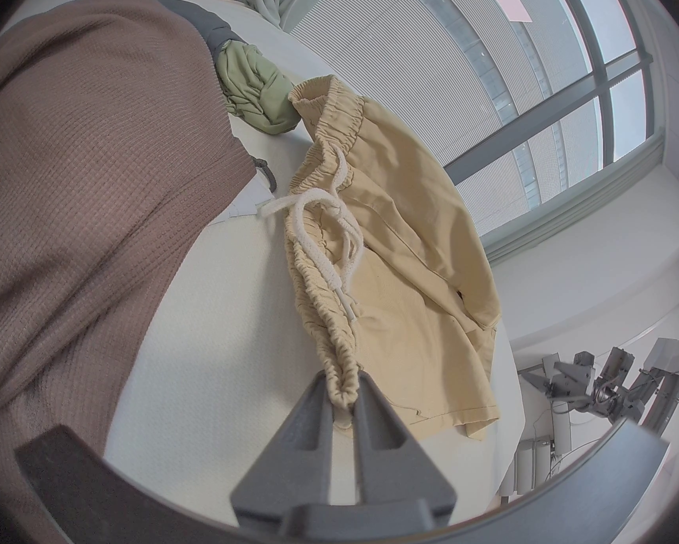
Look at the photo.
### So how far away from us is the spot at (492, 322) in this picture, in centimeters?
It's 25.0 centimeters away.

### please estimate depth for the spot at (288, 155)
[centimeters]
It's about 18.0 centimeters away.

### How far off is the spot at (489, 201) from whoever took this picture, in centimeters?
Looks like 132.8 centimeters.

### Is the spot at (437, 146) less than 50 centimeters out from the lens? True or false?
false

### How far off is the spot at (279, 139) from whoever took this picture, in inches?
About 7.1 inches from the camera.

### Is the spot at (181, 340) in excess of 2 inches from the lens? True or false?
true

